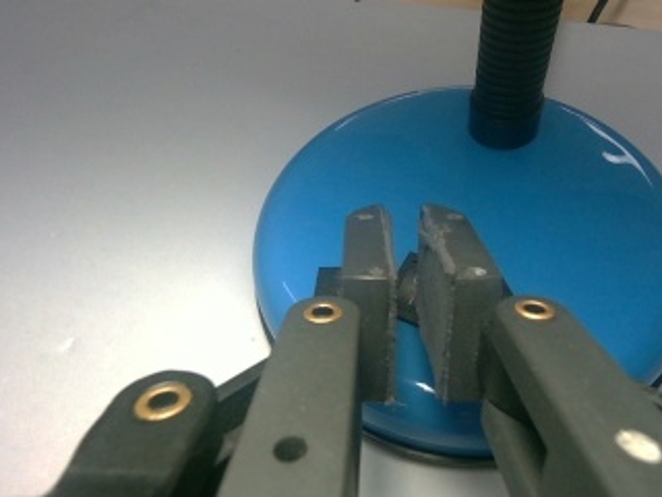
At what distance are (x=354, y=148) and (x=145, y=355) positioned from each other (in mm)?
101

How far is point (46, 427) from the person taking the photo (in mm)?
147

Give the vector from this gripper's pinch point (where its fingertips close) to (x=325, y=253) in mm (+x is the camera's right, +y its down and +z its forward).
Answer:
(-20, -5, 27)

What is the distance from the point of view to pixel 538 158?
14.7cm

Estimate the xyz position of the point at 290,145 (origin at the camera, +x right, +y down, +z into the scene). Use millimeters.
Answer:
(-18, -47, 210)

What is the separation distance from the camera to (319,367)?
0.203 feet

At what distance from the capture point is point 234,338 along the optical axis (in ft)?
0.508

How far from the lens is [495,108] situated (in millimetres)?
144

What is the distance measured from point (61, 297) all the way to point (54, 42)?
21.7cm

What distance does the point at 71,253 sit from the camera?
0.191 meters

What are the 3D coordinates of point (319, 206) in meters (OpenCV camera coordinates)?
(-0.003, -0.014, 0.150)

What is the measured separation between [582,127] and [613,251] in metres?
0.054

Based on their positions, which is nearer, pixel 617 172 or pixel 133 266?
pixel 617 172

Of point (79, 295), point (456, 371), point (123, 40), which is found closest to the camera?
point (456, 371)

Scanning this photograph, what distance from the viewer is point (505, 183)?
0.470 feet

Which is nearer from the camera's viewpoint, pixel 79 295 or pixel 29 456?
pixel 29 456

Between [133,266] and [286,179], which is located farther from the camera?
[133,266]

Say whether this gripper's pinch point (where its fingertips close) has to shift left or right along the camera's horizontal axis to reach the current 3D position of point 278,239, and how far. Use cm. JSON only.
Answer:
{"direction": "left", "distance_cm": 3.5}

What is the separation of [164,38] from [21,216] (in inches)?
5.84

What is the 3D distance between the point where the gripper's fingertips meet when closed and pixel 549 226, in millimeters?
53

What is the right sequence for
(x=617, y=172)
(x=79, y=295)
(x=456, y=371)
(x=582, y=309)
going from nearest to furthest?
(x=456, y=371)
(x=582, y=309)
(x=617, y=172)
(x=79, y=295)

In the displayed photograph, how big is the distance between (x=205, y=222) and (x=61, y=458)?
3.66 inches

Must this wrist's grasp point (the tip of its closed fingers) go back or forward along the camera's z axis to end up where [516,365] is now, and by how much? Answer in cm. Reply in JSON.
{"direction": "back", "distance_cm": 4.7}

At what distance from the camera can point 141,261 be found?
0.182 meters

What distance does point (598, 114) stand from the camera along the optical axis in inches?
7.48

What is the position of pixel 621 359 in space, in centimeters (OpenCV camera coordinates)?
(7.4, 2.8, 10.7)

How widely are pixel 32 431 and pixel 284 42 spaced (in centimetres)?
22.5
